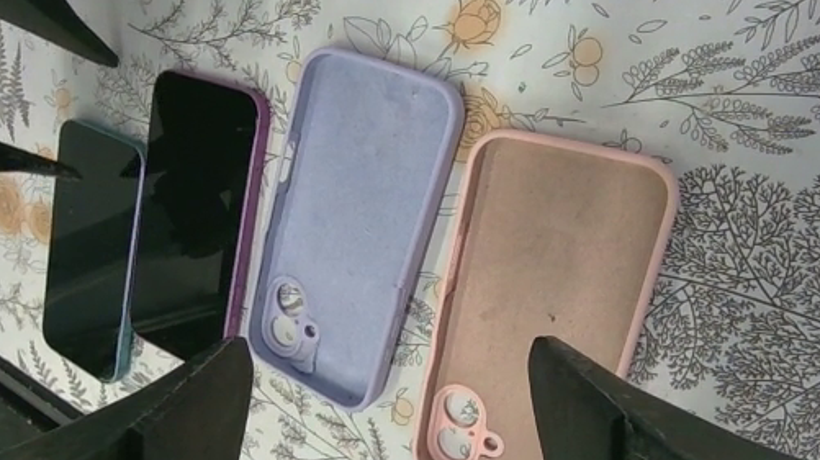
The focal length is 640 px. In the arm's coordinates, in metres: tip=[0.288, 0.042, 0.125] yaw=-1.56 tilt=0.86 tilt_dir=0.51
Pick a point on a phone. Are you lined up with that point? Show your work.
Phone: at (94, 241)
Where the gripper would land if it went straight down: (530, 284)
Offset right in the picture ≈ -0.256 m
Offset up in the picture ≈ 0.007 m
Picture right, in the arm's axes = (cos(yaw), sin(yaw)) = (cos(-1.56), sin(-1.56)) = (0.011, -1.000)
Picture up, in the arm's axes = (-sin(yaw), cos(yaw)) = (1.000, 0.011)
Move = offset right · picture right + offset up · picture up = -0.256 · (0.011, -1.000) + 0.007 · (1.000, 0.011) = (0.004, 0.256) m
Target = tip + move = (0.288, 0.042) + (0.004, 0.256) = (0.292, 0.298) m
Length of the move = √(0.004² + 0.256²) = 0.256 m
Lined up (within 0.02 m)? 0.256 ≥ 0.02, so no
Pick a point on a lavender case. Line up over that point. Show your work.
Lavender case: at (373, 130)
Where the gripper would land if it went straight down: (530, 284)
Offset right in the picture ≈ -0.067 m
Offset up in the picture ≈ 0.061 m
Picture right, in the arm's axes = (cos(yaw), sin(yaw)) = (cos(-1.56), sin(-1.56)) = (0.011, -1.000)
Picture up, in the arm's axes = (-sin(yaw), cos(yaw)) = (1.000, 0.011)
Move = offset right · picture right + offset up · picture up = -0.067 · (0.011, -1.000) + 0.061 · (1.000, 0.011) = (0.060, 0.068) m
Target = tip + move = (0.288, 0.042) + (0.060, 0.068) = (0.348, 0.110) m
Length of the move = √(0.060² + 0.068²) = 0.091 m
Already lined up (within 0.02 m)? 0.091 ≥ 0.02, so no
